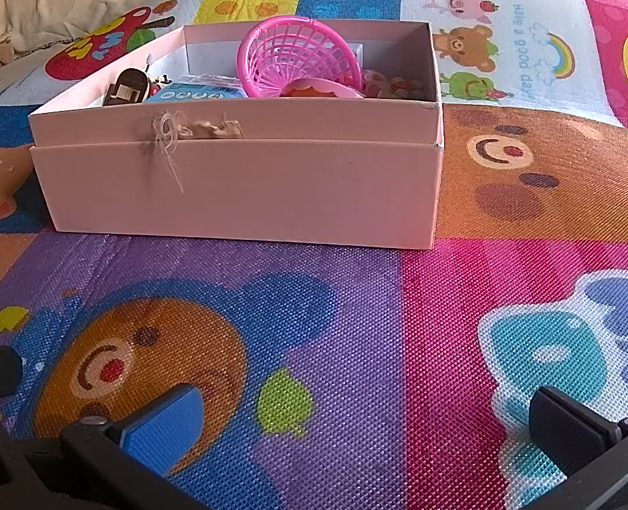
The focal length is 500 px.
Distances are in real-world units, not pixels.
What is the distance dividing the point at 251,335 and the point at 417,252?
8.3cm

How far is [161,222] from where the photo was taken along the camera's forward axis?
228 mm

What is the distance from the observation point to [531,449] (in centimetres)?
13.4

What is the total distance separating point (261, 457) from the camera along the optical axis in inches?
5.53

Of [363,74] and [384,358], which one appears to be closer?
[384,358]

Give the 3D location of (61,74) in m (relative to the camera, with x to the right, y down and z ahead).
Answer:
(-0.249, -0.175, 0.420)

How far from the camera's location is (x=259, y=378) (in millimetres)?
165

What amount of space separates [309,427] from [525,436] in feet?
0.222

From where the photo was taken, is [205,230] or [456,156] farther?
[456,156]

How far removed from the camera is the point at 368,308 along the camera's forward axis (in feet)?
0.625

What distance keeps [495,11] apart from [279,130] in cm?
36.0

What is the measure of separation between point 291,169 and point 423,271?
0.227ft

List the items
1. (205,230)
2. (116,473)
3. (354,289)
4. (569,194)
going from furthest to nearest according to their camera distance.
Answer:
(569,194)
(205,230)
(354,289)
(116,473)

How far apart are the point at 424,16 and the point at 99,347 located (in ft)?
1.343

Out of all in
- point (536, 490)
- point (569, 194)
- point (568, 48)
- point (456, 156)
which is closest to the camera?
point (536, 490)

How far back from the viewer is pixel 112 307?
194 mm

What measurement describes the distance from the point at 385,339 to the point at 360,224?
0.058 meters

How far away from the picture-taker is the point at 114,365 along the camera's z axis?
6.70 inches

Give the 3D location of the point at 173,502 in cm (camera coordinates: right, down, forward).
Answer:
(-2.1, 3.6, 6.5)

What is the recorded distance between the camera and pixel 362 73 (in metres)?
0.325

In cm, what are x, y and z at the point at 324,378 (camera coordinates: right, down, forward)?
(0.3, 4.1, 16.4)

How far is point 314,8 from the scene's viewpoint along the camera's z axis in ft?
1.443

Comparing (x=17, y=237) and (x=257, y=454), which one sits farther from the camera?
(x=17, y=237)
